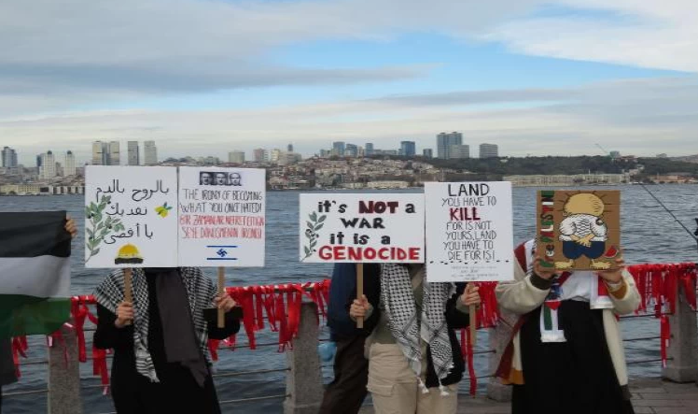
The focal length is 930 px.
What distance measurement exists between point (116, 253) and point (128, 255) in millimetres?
82

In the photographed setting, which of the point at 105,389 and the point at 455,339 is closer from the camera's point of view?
the point at 455,339

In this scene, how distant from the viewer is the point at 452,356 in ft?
18.6

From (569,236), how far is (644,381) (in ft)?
14.6

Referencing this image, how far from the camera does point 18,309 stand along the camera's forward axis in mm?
5741

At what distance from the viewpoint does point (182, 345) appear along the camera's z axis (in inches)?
209

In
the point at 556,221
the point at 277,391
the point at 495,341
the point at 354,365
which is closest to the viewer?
the point at 556,221

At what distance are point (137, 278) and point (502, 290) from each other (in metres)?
2.21

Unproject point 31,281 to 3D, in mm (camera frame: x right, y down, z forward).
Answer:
(-1954, 459, 5706)

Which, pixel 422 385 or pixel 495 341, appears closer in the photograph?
pixel 422 385

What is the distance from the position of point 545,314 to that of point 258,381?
962 centimetres

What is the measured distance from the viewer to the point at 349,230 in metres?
5.83

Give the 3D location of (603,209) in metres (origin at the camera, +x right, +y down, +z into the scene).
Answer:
(1.53, 0.02, 5.59)

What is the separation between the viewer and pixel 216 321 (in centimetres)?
556

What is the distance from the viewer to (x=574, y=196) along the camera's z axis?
5.59 m

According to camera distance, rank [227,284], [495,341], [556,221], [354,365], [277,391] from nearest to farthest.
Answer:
[556,221] → [354,365] → [495,341] → [277,391] → [227,284]

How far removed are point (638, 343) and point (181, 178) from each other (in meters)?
13.2

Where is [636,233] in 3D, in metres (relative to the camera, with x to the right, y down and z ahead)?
(19.31, 1.75, 62.20)

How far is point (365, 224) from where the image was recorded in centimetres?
583

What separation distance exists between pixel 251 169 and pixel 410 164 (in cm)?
3352

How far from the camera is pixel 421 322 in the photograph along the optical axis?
5.64 metres

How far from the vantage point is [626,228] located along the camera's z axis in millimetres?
67107
